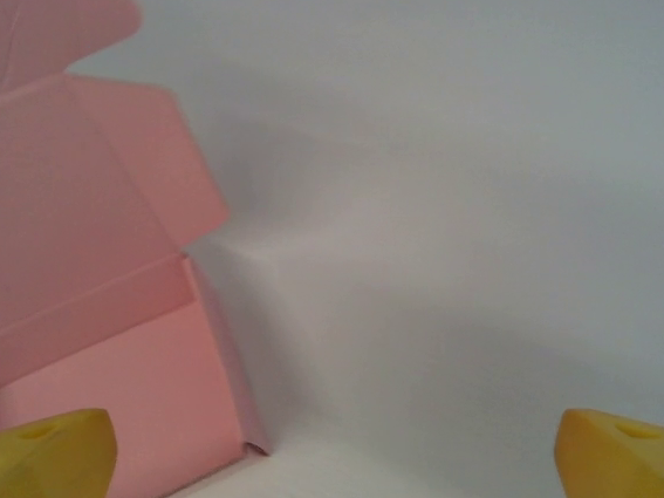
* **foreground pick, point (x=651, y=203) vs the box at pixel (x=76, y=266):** The box at pixel (x=76, y=266)
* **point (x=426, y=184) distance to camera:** 29.6 centimetres
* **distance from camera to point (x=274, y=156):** 32.3 centimetres
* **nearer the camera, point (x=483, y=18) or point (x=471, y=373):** Point (x=471, y=373)
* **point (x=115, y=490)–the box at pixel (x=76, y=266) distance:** 11.1 centimetres
